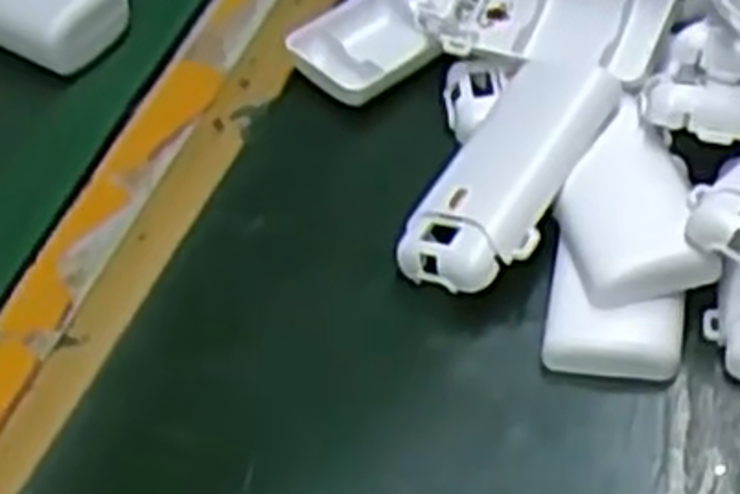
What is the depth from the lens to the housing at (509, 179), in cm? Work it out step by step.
Edges: (589, 68), (434, 286)
Actual size across the view ≈ 9.2 cm
Apparent size = √((589 - 434)² + (286 - 68)²) = 267 px
Focal length ≈ 1200 px
Depth = focal length · actual size / apparent size = 1200 · 9.2 / 267 = 41.3 cm
